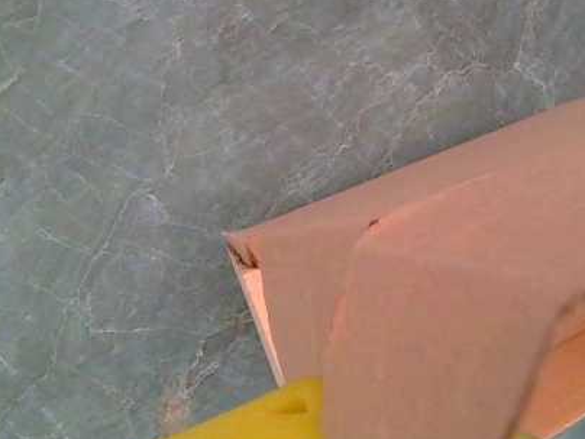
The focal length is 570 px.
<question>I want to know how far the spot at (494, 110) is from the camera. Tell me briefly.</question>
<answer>The spot at (494, 110) sits 0.247 m from the camera.</answer>
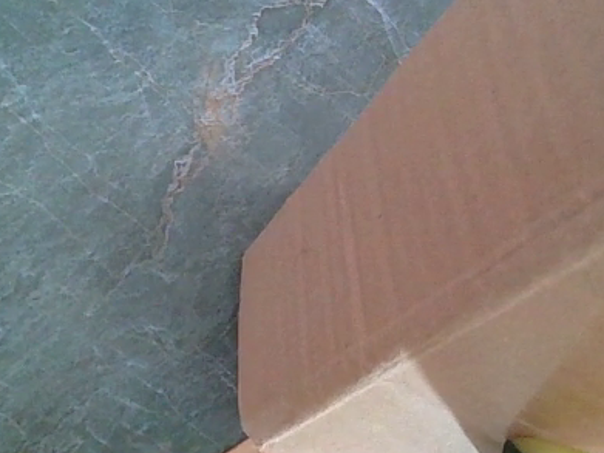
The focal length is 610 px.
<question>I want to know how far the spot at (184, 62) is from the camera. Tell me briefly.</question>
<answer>The spot at (184, 62) sits 0.141 m from the camera.</answer>
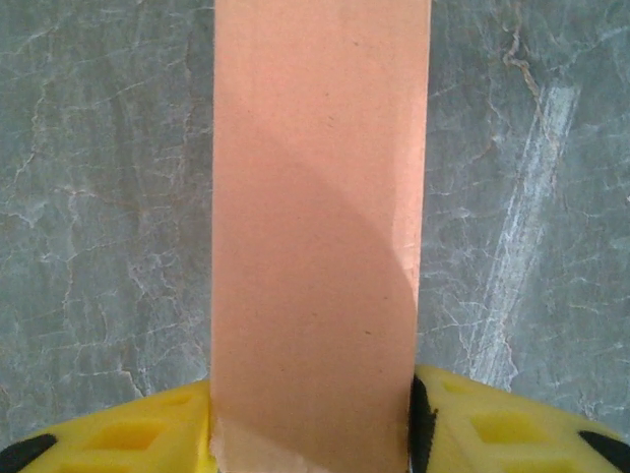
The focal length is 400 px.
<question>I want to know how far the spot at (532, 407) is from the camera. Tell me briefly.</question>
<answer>The spot at (532, 407) sits 0.071 m from the camera.</answer>
